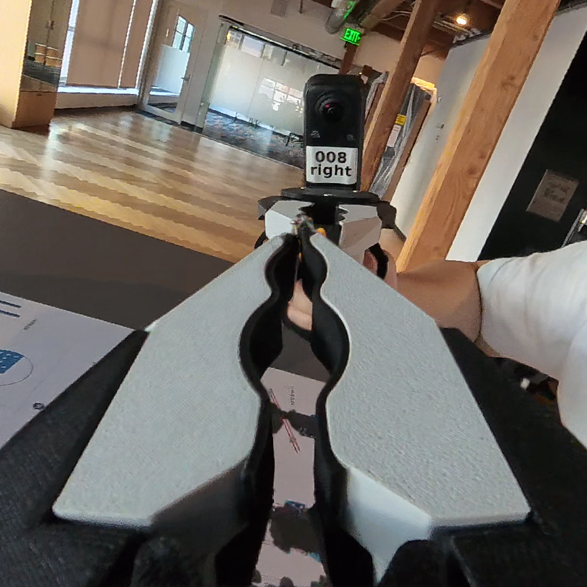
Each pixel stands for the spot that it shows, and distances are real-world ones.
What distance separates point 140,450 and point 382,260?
27.4 cm

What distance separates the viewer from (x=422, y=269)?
0.51m

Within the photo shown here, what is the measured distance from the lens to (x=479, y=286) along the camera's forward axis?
0.50 meters

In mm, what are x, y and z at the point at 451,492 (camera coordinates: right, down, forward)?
(21, 26, 67)

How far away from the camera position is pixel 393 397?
8.1cm

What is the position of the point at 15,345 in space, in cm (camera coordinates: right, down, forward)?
(-15.6, 2.8, 28.8)

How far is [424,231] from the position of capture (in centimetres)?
239.5

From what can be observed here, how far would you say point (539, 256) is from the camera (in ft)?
1.50

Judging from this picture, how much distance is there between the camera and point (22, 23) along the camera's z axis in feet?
16.15

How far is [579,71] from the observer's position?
430.9 cm

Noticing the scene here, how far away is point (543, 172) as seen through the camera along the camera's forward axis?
4.62 metres

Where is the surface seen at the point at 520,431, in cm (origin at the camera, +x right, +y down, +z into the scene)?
(3.4, 2.0, 7.5)

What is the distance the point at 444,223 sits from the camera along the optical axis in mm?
2384
